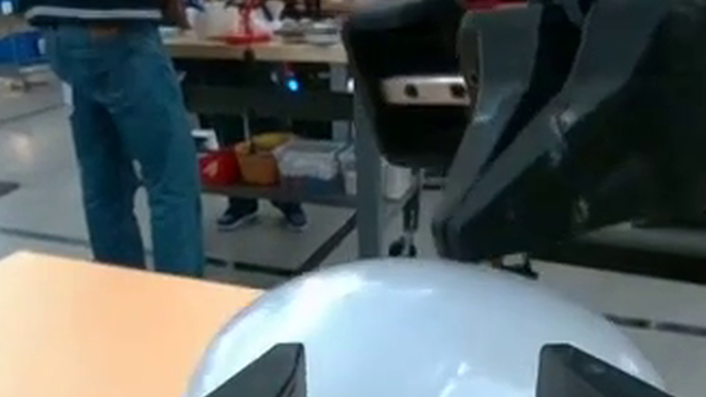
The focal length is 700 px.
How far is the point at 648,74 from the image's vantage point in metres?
0.177

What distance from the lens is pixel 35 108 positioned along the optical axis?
4.852 m

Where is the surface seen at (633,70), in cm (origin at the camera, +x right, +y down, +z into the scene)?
(7.0, -3.2, 17.6)

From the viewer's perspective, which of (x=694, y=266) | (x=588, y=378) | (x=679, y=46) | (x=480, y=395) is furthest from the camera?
(x=694, y=266)

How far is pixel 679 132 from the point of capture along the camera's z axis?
0.181 m

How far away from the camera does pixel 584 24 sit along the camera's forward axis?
0.207 m

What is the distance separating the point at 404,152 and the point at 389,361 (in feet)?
0.434

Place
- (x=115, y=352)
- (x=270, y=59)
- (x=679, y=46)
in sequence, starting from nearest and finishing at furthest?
(x=679, y=46) → (x=115, y=352) → (x=270, y=59)

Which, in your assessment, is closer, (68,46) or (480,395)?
(480,395)

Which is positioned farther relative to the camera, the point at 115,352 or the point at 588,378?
the point at 115,352

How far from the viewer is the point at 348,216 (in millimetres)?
3026

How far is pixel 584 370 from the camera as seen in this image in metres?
0.091

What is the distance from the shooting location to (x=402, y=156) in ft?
0.864

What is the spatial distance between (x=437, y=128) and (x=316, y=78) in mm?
2221

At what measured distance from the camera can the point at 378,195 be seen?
224.4 centimetres

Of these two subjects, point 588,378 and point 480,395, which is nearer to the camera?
point 588,378

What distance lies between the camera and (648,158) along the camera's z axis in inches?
7.26

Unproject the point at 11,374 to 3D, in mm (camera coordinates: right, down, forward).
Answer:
(-420, 217, 847)

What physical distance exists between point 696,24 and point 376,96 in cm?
11.0

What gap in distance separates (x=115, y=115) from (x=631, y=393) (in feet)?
6.214

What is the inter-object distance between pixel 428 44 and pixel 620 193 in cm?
8.7

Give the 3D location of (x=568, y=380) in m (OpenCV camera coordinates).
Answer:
(0.028, 0.024, 0.090)

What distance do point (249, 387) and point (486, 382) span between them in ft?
0.216
